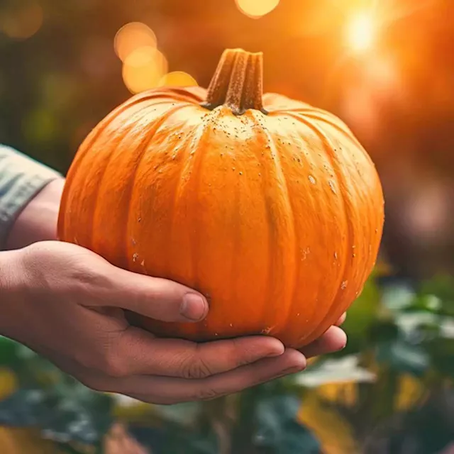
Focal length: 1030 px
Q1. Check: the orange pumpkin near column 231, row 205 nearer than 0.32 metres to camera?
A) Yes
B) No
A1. B

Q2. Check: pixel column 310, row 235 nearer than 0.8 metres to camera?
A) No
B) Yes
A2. B

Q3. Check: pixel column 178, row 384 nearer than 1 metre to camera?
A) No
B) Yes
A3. B

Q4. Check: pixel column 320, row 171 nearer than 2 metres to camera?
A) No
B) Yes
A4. B

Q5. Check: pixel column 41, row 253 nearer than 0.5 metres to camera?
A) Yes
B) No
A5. B

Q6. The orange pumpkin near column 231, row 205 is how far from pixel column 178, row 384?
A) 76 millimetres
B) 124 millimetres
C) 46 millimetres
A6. B

